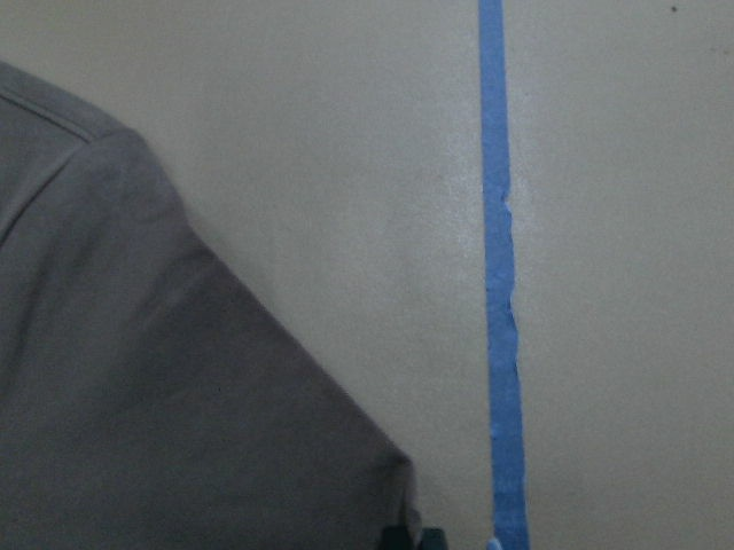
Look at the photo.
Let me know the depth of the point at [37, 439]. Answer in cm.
The depth is 17.2 cm.
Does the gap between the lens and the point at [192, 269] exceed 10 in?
No
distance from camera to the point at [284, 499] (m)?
Its depth is about 0.162 m.
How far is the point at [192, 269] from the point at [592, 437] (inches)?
Roughly 5.7 in.
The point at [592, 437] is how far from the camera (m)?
Around 0.165 m.
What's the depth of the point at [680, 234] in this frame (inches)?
Around 7.4 in.
